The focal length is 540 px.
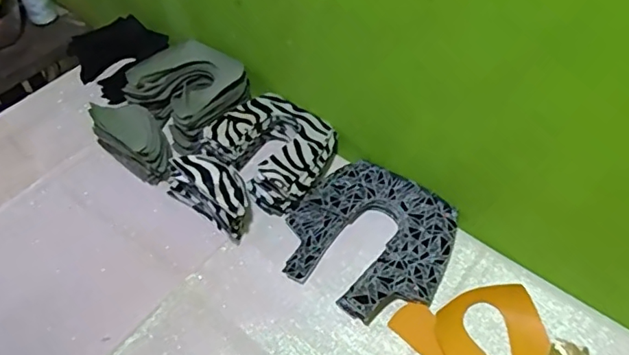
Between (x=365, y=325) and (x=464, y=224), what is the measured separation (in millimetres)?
188

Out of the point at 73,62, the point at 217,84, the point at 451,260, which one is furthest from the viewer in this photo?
the point at 73,62

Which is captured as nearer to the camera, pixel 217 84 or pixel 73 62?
pixel 217 84

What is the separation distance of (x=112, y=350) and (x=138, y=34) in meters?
0.506

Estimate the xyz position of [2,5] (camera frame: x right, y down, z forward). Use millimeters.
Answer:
(-543, -298, 939)

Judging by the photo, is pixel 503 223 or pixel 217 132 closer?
pixel 503 223

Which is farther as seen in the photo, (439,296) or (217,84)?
(217,84)

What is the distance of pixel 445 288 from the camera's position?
0.642 m

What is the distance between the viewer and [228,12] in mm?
756

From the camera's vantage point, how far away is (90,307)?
63.5 centimetres

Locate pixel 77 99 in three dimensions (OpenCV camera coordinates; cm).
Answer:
(-36.7, -12.0, 83.4)

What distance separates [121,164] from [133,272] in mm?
176

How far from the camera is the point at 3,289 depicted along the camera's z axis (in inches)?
25.26

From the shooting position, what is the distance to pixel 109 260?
67.2 cm

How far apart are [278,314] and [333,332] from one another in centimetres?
6.8

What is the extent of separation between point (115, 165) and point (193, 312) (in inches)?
10.03

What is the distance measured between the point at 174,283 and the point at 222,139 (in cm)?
19.4

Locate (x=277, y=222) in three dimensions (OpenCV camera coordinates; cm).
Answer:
(-4.8, 5.8, 69.4)

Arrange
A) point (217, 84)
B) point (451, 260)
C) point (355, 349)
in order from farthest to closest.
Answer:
1. point (217, 84)
2. point (451, 260)
3. point (355, 349)

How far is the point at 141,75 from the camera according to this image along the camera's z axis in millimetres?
788

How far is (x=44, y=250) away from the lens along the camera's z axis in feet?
2.203

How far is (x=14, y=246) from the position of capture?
0.680 m

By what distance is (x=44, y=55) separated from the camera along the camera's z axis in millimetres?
960
